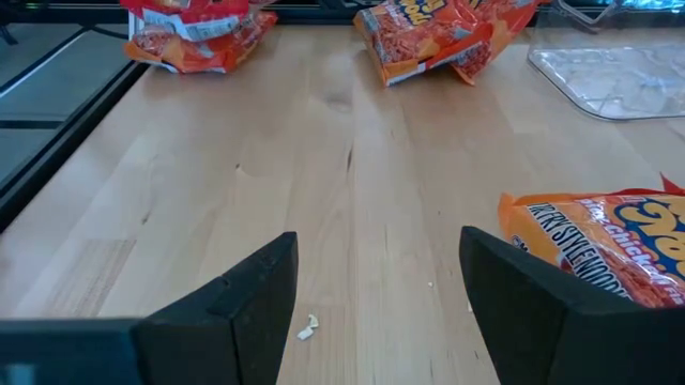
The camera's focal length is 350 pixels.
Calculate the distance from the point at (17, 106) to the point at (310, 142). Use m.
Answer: Somewhere around 1.960 meters.
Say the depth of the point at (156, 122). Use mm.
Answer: Depth: 312 millimeters.
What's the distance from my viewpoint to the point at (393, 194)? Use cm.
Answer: 24.9 centimeters from the camera.
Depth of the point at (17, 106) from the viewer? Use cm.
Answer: Roughly 156.7 centimeters from the viewpoint.
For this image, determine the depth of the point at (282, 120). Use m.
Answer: Roughly 0.313 meters.
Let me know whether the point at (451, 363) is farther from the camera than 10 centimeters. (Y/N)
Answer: Y
